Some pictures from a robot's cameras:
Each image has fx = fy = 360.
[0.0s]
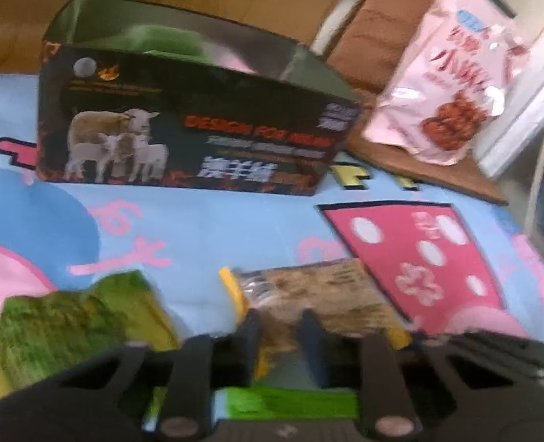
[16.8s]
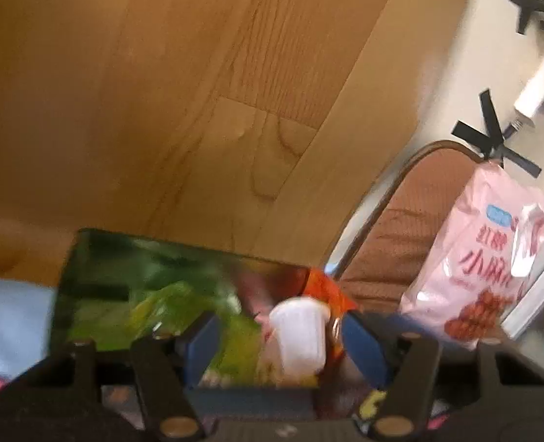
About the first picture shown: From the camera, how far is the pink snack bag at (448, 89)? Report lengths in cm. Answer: 36.2
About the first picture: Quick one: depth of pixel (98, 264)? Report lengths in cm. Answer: 16.5
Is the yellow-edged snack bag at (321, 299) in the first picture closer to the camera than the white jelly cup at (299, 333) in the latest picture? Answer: yep
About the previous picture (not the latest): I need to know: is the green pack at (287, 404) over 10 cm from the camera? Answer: yep
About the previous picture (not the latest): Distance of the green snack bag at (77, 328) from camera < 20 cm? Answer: yep
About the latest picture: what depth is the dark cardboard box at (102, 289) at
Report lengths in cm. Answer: 25.4
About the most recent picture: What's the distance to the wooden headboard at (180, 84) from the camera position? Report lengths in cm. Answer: 25.2
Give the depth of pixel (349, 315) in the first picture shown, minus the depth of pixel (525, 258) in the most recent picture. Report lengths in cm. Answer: -20.3
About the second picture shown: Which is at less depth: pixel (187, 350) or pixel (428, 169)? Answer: pixel (187, 350)
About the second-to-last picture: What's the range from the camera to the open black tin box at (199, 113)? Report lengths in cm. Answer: 19.1
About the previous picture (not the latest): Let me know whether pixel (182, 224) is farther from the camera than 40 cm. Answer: nope
